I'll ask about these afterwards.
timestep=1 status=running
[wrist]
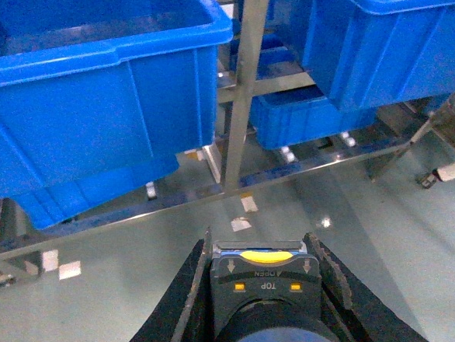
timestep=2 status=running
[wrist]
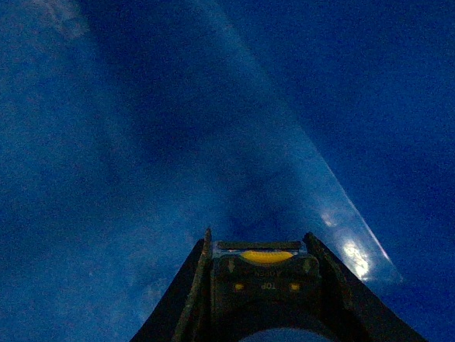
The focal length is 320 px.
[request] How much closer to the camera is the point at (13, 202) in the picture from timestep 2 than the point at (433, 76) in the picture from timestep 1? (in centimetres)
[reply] 23.1cm
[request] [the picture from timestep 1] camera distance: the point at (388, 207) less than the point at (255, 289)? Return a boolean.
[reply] false
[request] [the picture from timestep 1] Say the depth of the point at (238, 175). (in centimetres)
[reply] 83.6cm
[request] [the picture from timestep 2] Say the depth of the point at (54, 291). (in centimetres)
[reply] 21.6cm
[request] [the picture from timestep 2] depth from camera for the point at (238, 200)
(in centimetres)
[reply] 23.4cm
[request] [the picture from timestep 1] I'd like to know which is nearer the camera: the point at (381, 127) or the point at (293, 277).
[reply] the point at (293, 277)
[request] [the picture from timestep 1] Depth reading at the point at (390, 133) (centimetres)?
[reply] 110.5cm
